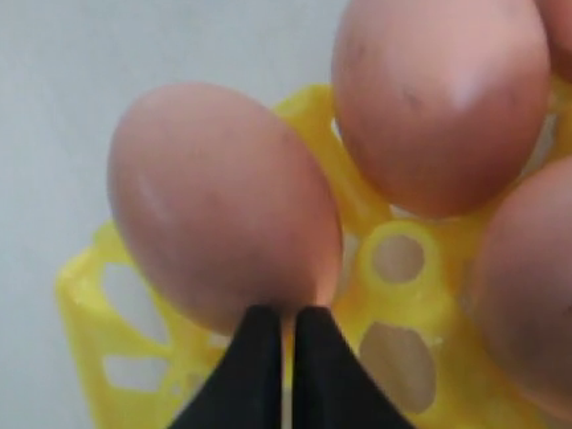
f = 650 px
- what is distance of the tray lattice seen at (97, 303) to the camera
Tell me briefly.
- Around 16.0 centimetres.
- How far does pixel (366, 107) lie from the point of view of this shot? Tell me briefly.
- About 12.0 centimetres from the camera.
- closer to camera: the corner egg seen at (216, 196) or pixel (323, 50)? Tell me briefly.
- The closer one is the corner egg seen at (216, 196).
